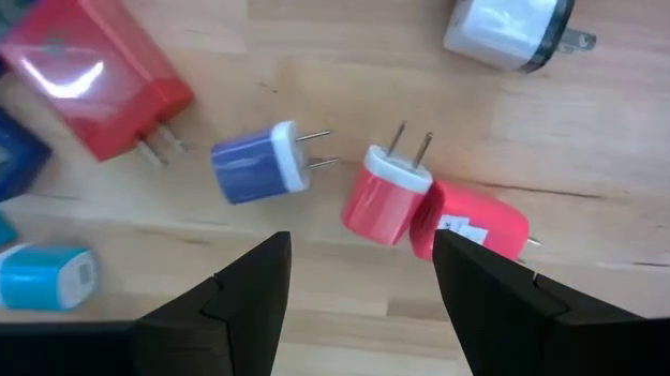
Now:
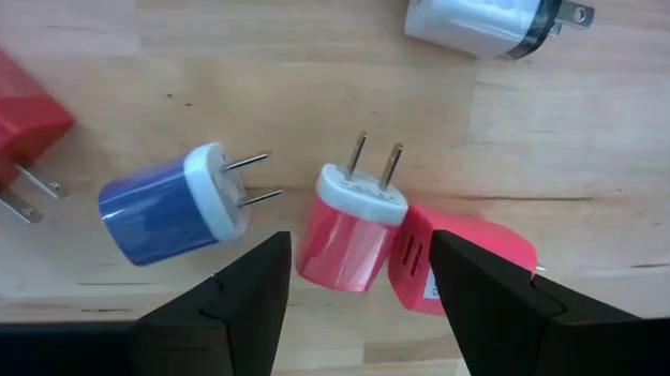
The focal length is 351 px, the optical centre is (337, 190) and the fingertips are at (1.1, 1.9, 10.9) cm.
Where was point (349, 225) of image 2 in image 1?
[386, 189]
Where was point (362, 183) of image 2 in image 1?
[399, 160]
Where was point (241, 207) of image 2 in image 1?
[307, 169]
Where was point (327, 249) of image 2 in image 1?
[367, 206]
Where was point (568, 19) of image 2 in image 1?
[574, 44]
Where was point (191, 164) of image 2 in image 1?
[276, 134]
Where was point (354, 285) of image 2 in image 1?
[385, 238]
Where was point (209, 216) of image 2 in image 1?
[285, 173]
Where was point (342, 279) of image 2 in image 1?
[376, 231]
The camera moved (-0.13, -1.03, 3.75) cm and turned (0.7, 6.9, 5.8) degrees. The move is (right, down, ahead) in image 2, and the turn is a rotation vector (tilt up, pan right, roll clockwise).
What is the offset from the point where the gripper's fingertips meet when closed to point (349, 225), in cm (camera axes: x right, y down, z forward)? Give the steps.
Same point in image 1: (386, 189)
Lens distortion: small
Corrected for the turn = (386, 189) rotated by (-0.7, -6.9, -5.8) degrees = (343, 191)
Shift in y = 191 − 225 = -34 px
Pixels from centre = 191 − 190 = 1 px
Depth = (focal length × move down − pixels from centre × move ahead) ÷ shift = (351 × (-1.03) − 1 × 3.75) ÷ (-34) = (-361.53 − 3.75) ÷ (-34) = -365.28 ÷ (-34) = 10.7 cm
Right of the camera = (x − centre x) × depth ÷ focal length = (349 − 337) × 10.7 ÷ 351 = 0.4 cm
Down from the camera = (y − centre y) × depth ÷ focal length = (225 − 190) × 10.7 ÷ 351 = 1.1 cm
From the fingertips = (right, down, depth) − fingertips = (0.4, 1.1, 10.7) − (1.1, 1.9, 10.9) = (-0.7, -0.8, -0.2) cm
Between the fingers? yes
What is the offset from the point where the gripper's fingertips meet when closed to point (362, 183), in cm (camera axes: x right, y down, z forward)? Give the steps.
Same point in image 1: (399, 160)
Lens distortion: small
Corrected for the turn = (399, 160) rotated by (-0.7, -6.9, -5.8) degrees = (353, 161)
Shift in y = 161 − 183 = -22 px
Pixels from centre = 161 − 190 = -29 px
Depth = (focal length × move down − pixels from centre × move ahead) ÷ shift = (351 × (-1.03) − (-29) × 3.75) ÷ (-22) = (-361.53 − (-108.75)) ÷ (-22) = -252.78 ÷ (-22) = 11.5 cm
Right of the camera = (x − centre x) × depth ÷ focal length = (362 − 337) × 11.5 ÷ 351 = 0.8 cm
Down from the camera = (y − centre y) × depth ÷ focal length = (183 − 190) × 11.5 ÷ 351 = -0.2 cm
From the fingertips = (right, down, depth) − fingertips = (0.8, -0.2, 11.5) − (1.1, 1.9, 10.9) = (-0.3, -2.1, 0.6) cm
Between the fingers? maybe
